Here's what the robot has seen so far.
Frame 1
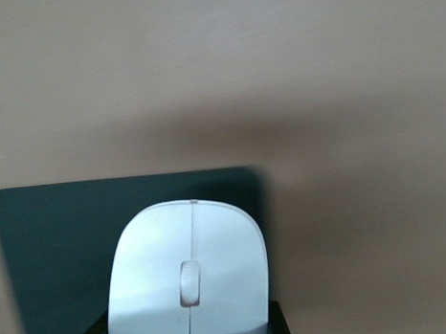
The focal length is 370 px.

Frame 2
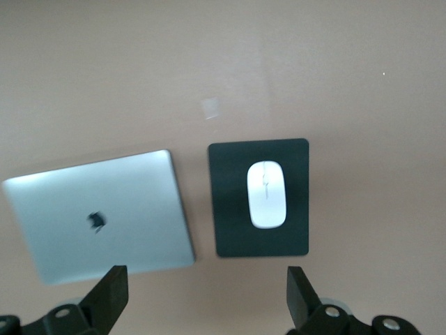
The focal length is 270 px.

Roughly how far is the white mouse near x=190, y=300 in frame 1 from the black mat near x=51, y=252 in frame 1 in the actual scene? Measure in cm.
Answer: 12
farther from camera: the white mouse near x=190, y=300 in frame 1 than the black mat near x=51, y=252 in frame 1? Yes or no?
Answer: no
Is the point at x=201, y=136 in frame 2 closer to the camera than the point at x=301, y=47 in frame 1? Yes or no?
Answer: no
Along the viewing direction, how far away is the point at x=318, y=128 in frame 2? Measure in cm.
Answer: 42
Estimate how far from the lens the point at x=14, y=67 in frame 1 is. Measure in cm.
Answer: 20
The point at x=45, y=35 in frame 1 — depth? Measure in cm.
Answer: 19
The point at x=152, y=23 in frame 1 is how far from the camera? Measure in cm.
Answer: 19
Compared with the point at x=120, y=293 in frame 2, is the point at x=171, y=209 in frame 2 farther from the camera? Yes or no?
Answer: yes
